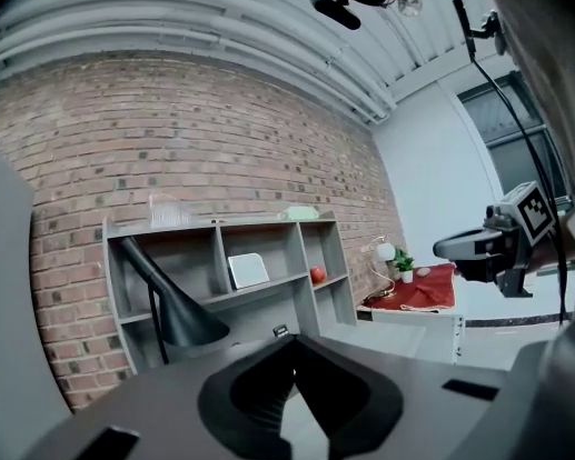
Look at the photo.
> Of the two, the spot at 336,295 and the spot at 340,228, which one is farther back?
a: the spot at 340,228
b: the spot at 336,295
a
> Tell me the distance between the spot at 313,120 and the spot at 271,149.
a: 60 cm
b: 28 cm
a
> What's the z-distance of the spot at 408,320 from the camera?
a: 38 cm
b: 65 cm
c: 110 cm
b
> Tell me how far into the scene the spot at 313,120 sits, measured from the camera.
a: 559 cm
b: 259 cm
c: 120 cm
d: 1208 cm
c
